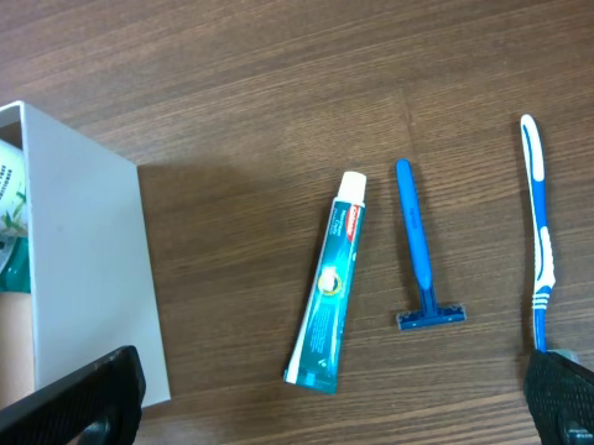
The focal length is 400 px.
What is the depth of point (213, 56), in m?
0.342
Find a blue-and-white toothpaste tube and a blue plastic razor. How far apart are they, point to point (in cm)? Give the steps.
Blue-and-white toothpaste tube: pixel (313, 366), depth: about 25.6 cm
Blue plastic razor: pixel (431, 315), depth: about 24.7 cm
Difference across the image: about 8.1 cm
Depth difference = 25.6 - 24.7 = 0.9 cm
Straight-line distance = sqrt(difference across the image^2 + depth difference^2) = sqrt(8.1^2 + 0.9^2) = 8.1 cm
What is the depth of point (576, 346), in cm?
24.2
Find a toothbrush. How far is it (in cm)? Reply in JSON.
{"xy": [530, 137], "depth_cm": 26.7}
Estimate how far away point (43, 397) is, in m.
0.066
